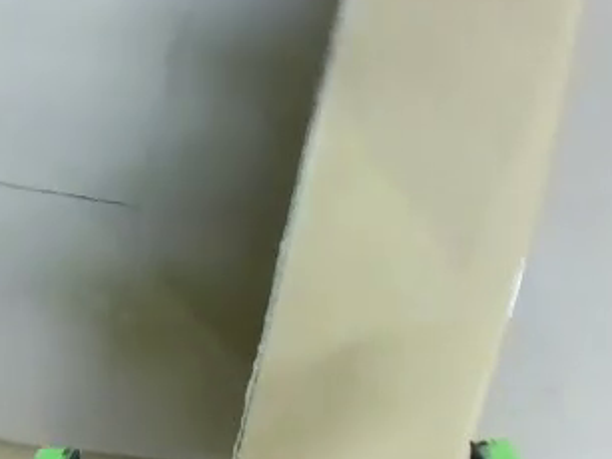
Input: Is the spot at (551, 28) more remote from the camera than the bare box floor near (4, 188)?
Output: nope
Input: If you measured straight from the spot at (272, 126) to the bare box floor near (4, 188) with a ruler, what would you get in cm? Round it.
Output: 12
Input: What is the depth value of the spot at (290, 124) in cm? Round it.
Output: 33
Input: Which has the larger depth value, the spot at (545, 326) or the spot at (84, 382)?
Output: spot at (545, 326)
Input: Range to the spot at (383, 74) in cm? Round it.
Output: 18
